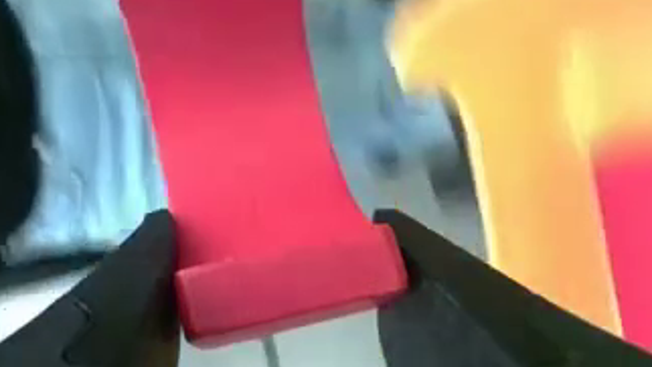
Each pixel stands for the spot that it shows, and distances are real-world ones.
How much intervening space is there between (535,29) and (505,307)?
0.583 feet

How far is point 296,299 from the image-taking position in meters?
0.089

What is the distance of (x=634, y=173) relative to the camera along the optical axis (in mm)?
243

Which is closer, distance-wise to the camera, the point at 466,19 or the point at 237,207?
the point at 237,207

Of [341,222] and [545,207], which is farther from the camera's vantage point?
[545,207]

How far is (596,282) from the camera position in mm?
268

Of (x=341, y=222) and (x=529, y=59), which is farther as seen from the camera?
(x=529, y=59)

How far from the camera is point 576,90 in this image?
25.9 cm

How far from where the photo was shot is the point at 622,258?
0.251m

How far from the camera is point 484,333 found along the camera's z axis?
0.071 metres

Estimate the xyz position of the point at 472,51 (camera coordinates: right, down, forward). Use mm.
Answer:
(48, -45, 231)

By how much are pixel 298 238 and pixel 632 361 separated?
0.044 m

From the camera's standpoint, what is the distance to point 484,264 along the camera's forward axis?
0.294 feet

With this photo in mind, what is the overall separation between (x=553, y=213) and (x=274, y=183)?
0.596 ft

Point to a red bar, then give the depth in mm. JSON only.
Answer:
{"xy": [248, 134], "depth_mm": 103}

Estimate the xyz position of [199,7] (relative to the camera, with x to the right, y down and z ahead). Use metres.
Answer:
(-0.020, -0.028, 0.101)

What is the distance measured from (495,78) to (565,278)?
7.9 cm

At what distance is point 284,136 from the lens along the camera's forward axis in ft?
0.339
